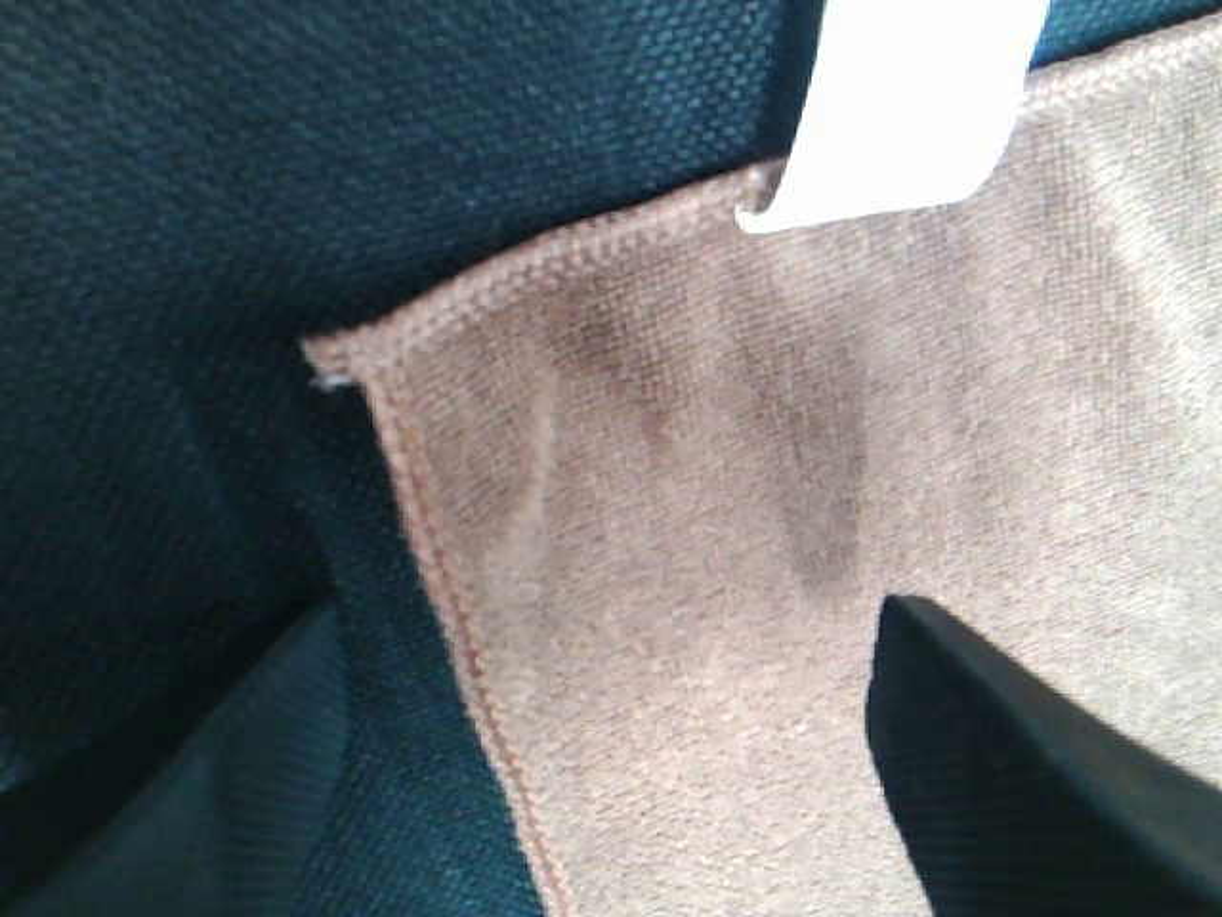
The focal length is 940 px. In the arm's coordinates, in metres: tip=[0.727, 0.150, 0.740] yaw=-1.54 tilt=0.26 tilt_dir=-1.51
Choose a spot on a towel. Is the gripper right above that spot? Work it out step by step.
Towel: at (804, 572)
Where the gripper would land: (588, 625)
Gap right in the image ≈ 0.032 m
Gap up in the image ≈ 0.004 m
Image right, in the arm's axes = (cos(yaw), sin(yaw)) = (cos(-1.54), sin(-1.54)) = (0.031, -1.000)
Image up, in the arm's axes = (-sin(yaw), cos(yaw)) = (1.000, 0.031)
Move = gap right · image right + gap up · image up = 0.032 · (0.031, -1.000) + 0.004 · (1.000, 0.031) = (0.005, -0.032) m
Goal = tip + move = (0.727, 0.150) + (0.005, -0.032) = (0.732, 0.118) m
Length of the move = √(0.005² + (-0.032)²) = 0.032 m
Lined up (within 0.02 m)? 0.032 ≥ 0.02, so no
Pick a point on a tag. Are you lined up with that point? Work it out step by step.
Tag: at (898, 107)
Where the gripper would land: (588, 625)
Gap right in the image ≈ 0.037 m
Gap up in the image ≈ 0.067 m
Image right, in the arm's axes = (cos(yaw), sin(yaw)) = (cos(-1.54), sin(-1.54)) = (0.031, -1.000)
Image up, in the arm's axes = (-sin(yaw), cos(yaw)) = (1.000, 0.031)
Move = gap right · image right + gap up · image up = 0.037 · (0.031, -1.000) + 0.067 · (1.000, 0.031) = (0.068, -0.035) m
Goal = tip + move = (0.727, 0.150) + (0.068, -0.035) = (0.795, 0.115) m
Length of the move = √(0.068² + (-0.035)²) = 0.076 m
Lined up (within 0.02 m)? 0.076 ≥ 0.02, so no
